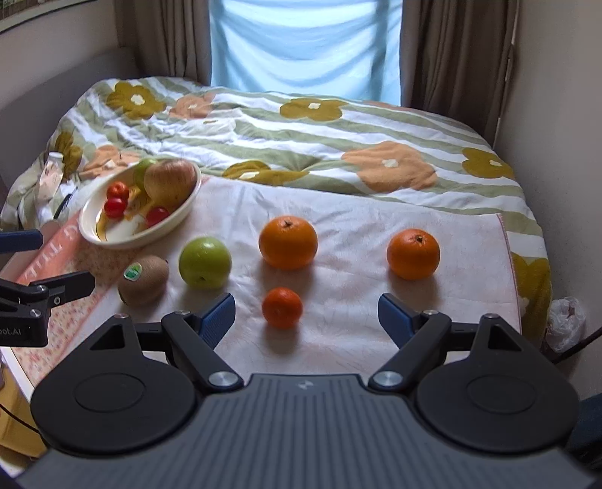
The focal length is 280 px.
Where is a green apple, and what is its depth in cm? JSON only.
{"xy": [205, 260], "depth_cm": 25.0}
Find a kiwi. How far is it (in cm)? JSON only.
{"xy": [143, 281], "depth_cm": 24.2}
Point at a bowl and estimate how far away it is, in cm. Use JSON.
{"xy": [132, 238], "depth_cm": 27.8}
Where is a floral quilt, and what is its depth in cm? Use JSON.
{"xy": [375, 150], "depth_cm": 84.5}
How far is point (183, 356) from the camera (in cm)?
6.7
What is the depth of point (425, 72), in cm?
114.2
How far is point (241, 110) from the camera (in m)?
1.056
